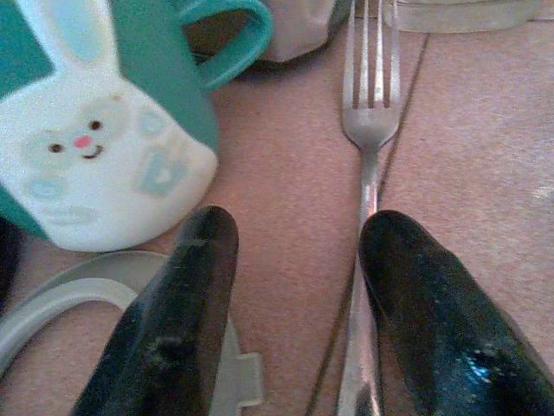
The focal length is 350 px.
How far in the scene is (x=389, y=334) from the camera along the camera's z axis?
9.0 centimetres

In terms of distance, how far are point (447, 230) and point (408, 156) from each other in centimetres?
3.2

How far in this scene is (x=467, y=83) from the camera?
0.141 m

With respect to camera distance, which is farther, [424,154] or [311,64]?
[311,64]

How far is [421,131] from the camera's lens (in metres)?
0.131

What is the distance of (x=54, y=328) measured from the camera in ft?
0.361

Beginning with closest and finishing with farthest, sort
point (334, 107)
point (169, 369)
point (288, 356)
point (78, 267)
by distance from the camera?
1. point (169, 369)
2. point (288, 356)
3. point (78, 267)
4. point (334, 107)

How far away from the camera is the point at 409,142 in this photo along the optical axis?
12.9 centimetres

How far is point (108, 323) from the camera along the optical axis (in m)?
0.108

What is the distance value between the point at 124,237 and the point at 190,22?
0.067 m

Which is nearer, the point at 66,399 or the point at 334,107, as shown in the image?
the point at 66,399

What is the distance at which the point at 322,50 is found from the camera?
0.168 metres

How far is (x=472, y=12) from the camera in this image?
0.509 ft

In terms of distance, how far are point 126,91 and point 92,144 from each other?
0.59 inches

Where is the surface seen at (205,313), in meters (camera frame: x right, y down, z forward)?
(-0.014, 0.020, 0.065)

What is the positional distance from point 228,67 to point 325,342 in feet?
0.311

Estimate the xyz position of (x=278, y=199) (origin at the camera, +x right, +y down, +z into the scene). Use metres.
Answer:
(0.000, -0.003, 0.125)

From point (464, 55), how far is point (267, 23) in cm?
9.1

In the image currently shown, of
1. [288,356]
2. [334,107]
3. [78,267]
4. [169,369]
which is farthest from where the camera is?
[334,107]

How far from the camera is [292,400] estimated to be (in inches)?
3.47

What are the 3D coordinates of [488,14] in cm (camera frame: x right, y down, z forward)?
(9.4, -8.6, 15.4)

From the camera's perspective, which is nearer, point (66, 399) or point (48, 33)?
point (48, 33)

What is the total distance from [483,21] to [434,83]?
4.4cm
